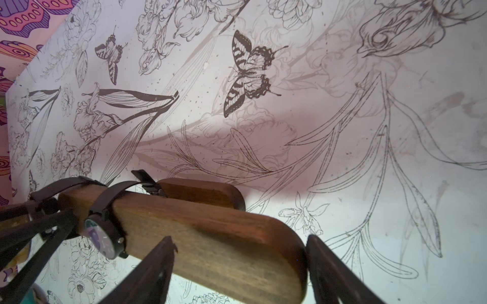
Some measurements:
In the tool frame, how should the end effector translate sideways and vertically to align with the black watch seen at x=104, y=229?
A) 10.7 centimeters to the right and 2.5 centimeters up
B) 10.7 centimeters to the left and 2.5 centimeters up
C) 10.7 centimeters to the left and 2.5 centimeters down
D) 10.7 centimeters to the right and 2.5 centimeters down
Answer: C
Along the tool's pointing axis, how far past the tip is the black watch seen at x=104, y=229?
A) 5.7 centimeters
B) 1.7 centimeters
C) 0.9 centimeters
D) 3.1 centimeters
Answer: D
